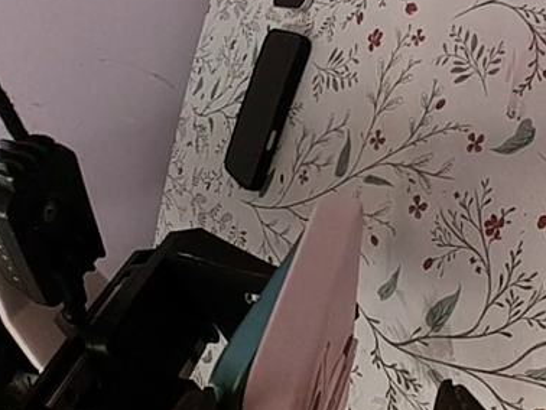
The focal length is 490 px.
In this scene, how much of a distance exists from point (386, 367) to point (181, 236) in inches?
6.33

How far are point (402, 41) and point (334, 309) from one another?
257 millimetres

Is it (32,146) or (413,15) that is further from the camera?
(413,15)

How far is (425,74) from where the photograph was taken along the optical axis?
299 millimetres

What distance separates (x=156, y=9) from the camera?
0.700m

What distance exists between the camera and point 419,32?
0.306m

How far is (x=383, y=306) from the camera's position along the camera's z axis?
0.999 feet

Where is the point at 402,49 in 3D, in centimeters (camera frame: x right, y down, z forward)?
(8.8, -10.7, 31.9)

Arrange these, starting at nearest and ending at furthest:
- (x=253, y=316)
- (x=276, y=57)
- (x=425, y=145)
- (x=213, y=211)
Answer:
(x=253, y=316) → (x=425, y=145) → (x=276, y=57) → (x=213, y=211)

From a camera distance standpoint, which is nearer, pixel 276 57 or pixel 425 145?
pixel 425 145

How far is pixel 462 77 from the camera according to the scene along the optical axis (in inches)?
10.65

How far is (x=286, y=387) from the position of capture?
0.100 m

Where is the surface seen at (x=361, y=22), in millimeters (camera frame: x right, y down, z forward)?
(68, -142, 362)

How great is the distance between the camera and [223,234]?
514 millimetres

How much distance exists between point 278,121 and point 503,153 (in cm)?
23.2

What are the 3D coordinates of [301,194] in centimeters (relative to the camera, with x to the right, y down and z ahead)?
(2.3, -0.9, 40.1)

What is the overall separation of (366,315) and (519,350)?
115 mm

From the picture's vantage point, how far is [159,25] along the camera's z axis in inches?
27.82

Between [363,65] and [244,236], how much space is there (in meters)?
0.201

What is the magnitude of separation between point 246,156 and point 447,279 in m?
0.250

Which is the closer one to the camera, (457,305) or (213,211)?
(457,305)

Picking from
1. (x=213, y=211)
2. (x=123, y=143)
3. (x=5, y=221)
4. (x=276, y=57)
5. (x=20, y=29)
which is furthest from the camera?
(x=123, y=143)

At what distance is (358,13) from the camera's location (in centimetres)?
36.6
